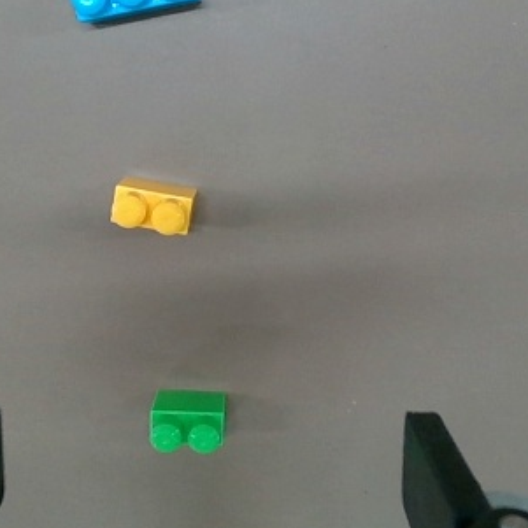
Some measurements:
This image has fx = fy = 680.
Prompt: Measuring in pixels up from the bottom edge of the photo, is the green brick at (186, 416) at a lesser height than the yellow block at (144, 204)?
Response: yes

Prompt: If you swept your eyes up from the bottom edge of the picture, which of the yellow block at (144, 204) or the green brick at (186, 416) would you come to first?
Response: the green brick

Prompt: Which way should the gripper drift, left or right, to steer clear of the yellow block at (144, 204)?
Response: right

